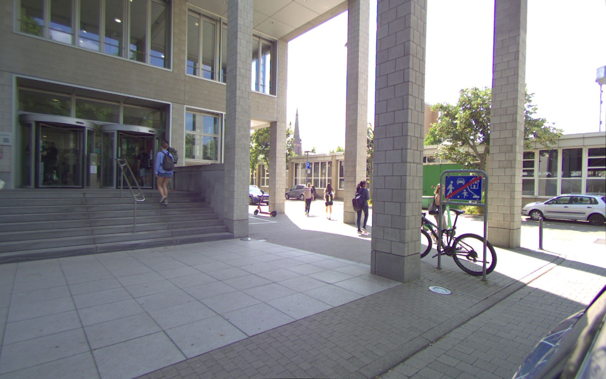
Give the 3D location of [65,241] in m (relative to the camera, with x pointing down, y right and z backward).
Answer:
(1.13, -4.96, -6.67)

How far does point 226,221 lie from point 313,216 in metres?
6.58

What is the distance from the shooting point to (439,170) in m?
25.7

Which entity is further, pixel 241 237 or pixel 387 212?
pixel 241 237

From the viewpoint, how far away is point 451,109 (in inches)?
830

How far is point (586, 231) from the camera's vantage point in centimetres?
1279

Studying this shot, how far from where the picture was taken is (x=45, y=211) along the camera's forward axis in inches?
294

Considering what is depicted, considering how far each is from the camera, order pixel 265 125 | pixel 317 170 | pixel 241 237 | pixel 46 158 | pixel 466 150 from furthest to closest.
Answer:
pixel 317 170, pixel 466 150, pixel 265 125, pixel 46 158, pixel 241 237

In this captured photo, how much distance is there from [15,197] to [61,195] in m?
0.89

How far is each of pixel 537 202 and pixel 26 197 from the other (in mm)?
22448

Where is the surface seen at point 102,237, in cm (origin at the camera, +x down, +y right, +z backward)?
(112, -447, -712)

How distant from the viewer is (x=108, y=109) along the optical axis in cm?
1558

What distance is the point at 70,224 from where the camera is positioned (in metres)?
7.24

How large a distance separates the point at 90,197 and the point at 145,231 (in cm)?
218

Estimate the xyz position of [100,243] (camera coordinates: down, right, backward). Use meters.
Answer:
(1.25, -4.43, -6.99)

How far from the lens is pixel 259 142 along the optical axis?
1403 inches

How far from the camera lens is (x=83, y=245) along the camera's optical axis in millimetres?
6821

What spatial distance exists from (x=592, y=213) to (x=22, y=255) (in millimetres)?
22140

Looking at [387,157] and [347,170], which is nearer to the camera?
[387,157]

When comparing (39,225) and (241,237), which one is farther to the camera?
(241,237)

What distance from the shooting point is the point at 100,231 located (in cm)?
737

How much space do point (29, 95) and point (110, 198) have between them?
8683 mm

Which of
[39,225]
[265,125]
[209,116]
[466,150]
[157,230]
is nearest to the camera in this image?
[39,225]
